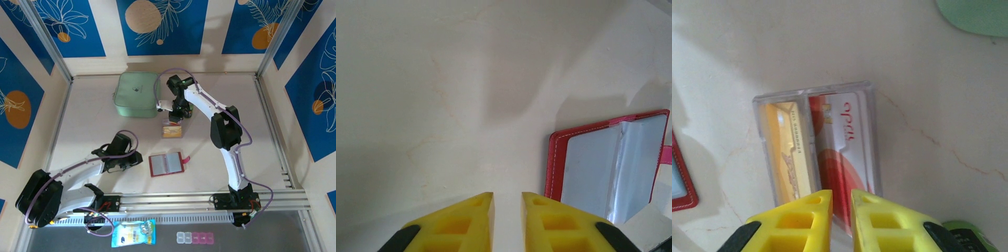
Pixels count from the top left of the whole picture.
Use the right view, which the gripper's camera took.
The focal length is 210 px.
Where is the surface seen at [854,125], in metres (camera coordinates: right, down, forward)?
(0.008, 0.000, 0.106)

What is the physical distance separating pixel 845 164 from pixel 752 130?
93 mm

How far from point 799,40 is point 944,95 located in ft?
0.370

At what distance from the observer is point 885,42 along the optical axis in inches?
5.74

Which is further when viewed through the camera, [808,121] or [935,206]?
[935,206]

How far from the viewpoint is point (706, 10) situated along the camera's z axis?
15.4 centimetres

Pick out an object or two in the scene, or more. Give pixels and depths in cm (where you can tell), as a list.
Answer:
- clear tray [868, 92]
- credit cards [840, 137]: 11.4 cm
- orange-tan card [785, 157]: 13.8 cm

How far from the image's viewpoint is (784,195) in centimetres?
15.4

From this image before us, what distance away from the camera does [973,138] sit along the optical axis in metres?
0.152

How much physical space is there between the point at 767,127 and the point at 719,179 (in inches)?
2.69

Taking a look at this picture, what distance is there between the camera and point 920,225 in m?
0.061

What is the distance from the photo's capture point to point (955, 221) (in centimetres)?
16.4

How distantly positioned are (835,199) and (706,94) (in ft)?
0.440

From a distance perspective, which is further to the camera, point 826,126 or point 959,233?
point 959,233

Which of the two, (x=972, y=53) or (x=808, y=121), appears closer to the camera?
(x=808, y=121)

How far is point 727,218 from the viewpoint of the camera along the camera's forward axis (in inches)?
7.38

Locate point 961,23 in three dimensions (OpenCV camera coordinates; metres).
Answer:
(0.080, -0.067, 0.133)

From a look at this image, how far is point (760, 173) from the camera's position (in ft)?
0.575
